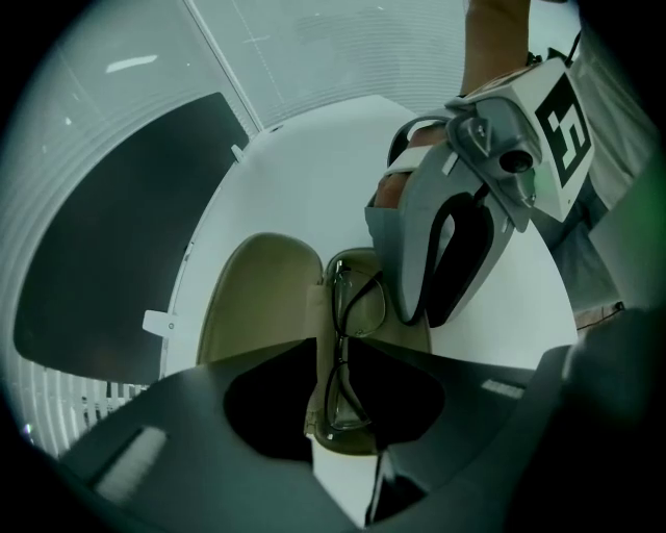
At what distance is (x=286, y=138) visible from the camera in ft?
1.39

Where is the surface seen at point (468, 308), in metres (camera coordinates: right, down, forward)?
(0.126, 0.043, 0.117)

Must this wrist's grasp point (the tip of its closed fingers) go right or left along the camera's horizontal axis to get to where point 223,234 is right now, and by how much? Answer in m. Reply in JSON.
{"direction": "left", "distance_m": 0.219}

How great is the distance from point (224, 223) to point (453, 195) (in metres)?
0.36

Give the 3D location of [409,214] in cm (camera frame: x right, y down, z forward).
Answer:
(4.8, -3.1, 9.2)

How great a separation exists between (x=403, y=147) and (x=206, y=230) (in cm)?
38.6

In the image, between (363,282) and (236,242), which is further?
(236,242)

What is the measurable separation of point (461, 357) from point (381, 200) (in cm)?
15.4

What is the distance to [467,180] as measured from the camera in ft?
0.27

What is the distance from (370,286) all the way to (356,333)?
0.144ft

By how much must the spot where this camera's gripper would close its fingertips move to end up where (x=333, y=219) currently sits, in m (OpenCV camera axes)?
(-0.008, -0.113, 0.099)

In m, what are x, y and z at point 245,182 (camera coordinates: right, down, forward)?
(-0.223, -0.202, 0.338)

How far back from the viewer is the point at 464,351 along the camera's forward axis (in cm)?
10.4

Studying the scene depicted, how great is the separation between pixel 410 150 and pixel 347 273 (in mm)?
123

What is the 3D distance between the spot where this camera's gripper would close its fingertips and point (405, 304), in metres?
0.05

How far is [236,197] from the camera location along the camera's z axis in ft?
1.03

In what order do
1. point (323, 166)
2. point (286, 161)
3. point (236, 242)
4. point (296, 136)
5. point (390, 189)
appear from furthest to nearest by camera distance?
point (296, 136)
point (286, 161)
point (323, 166)
point (236, 242)
point (390, 189)

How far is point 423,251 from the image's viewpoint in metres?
0.10

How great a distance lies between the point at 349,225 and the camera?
0.20 meters

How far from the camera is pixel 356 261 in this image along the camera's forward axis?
0.475ft

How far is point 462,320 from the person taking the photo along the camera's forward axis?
0.12m

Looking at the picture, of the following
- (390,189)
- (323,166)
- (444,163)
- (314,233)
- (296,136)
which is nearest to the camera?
(444,163)

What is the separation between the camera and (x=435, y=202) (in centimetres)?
9.0

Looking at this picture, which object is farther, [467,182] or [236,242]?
[236,242]

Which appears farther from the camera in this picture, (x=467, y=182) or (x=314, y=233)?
(x=314, y=233)

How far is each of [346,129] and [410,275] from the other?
448mm

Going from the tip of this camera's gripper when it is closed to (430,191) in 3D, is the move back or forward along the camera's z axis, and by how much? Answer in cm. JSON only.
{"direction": "back", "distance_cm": 2.3}
